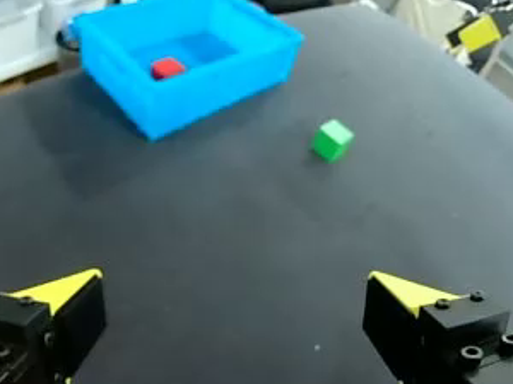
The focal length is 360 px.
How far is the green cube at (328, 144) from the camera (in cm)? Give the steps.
True size ≈ 4.6 cm
Opposite edges: (320, 157), (343, 123)
Apparent size = √((343 - 320)² + (157 - 123)²) = 41 px
Depth = focal length × true size / apparent size = 360 × 4.6 / 41 = 40.4 cm
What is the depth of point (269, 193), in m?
0.34
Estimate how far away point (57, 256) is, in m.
0.25
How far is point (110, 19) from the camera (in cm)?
40.0
